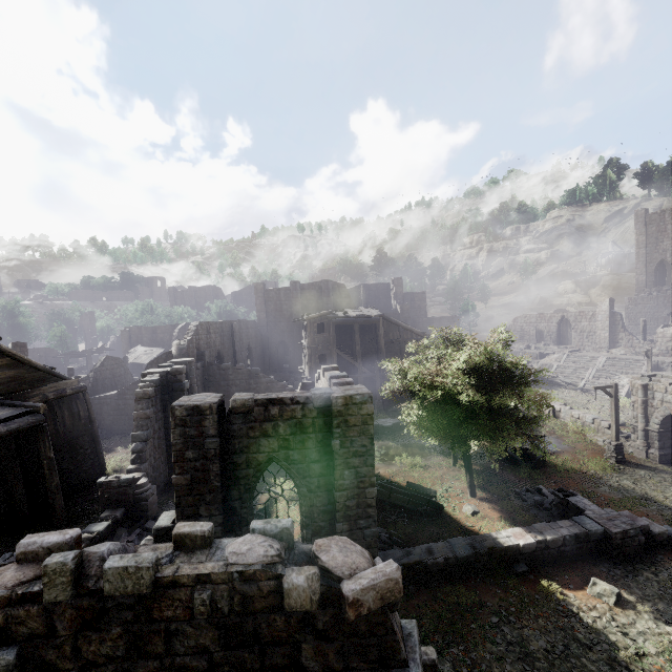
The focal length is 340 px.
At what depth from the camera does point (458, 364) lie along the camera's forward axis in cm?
1484

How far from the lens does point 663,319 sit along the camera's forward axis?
46.9 meters

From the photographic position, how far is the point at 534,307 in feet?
262

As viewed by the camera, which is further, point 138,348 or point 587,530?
point 138,348

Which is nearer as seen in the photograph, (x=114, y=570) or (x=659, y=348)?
(x=114, y=570)

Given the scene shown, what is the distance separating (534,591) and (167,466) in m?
18.1

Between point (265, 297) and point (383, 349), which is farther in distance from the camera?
point (265, 297)

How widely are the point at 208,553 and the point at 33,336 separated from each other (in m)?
81.8

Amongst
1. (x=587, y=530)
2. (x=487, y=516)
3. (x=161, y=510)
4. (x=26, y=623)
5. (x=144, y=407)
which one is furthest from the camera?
(x=144, y=407)

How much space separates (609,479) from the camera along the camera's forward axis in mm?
18453

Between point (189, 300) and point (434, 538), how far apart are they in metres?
68.6

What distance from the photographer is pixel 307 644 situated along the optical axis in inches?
157

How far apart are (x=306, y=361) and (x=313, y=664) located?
95.7ft

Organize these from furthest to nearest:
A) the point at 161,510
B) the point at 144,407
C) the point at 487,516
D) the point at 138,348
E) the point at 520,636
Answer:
1. the point at 138,348
2. the point at 144,407
3. the point at 161,510
4. the point at 487,516
5. the point at 520,636

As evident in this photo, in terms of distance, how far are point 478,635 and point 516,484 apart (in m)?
10.3

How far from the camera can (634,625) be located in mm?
9656

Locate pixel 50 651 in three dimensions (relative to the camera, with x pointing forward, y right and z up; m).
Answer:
(3.75, -3.18, -3.53)

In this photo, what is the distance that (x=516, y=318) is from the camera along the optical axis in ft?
162

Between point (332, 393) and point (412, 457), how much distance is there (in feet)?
45.6

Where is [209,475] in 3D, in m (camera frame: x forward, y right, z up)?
(9.84, -3.71, -4.08)

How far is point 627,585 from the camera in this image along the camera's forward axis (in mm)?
11125

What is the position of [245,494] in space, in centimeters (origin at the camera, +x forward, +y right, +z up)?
(1034, -279, -486)

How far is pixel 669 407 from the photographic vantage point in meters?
19.3
